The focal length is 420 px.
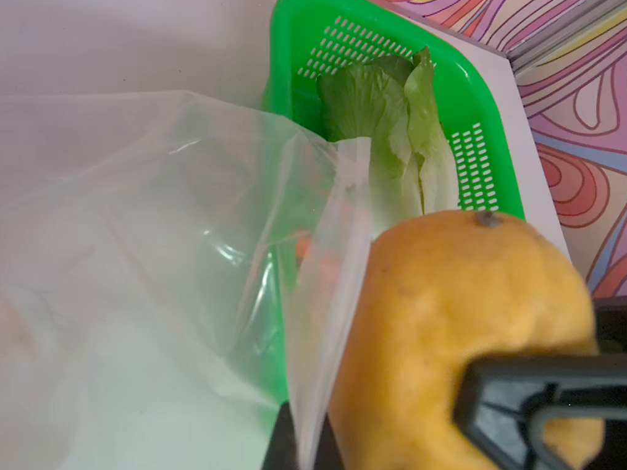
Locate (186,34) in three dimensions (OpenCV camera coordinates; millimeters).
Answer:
(-117, -172, 359)

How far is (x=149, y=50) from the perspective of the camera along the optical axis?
336mm

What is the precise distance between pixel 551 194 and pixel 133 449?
0.711m

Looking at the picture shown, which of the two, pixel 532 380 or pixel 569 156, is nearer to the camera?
pixel 532 380

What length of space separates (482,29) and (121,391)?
70.1 centimetres

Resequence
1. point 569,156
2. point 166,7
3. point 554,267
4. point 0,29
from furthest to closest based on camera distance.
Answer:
point 569,156 > point 166,7 > point 0,29 > point 554,267

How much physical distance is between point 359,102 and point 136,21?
0.664 feet

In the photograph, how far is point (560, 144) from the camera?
706 millimetres

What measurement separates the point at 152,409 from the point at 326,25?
0.312 metres

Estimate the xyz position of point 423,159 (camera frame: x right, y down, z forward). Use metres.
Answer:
(0.089, -0.059, 0.338)

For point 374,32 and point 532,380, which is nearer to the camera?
point 532,380

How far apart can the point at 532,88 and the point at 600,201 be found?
0.225m

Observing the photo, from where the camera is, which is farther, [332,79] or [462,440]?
[332,79]

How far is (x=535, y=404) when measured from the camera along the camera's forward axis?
0.094 m

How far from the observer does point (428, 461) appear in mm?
101

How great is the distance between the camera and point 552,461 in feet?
0.301

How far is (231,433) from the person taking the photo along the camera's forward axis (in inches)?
10.90

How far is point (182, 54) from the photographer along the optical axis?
35.3 centimetres

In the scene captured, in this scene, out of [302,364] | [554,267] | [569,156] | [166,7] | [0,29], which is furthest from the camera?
[569,156]

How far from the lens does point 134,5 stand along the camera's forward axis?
337 millimetres

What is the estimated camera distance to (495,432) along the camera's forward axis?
0.309 feet

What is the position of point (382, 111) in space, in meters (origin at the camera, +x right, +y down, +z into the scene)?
(0.057, -0.099, 0.345)
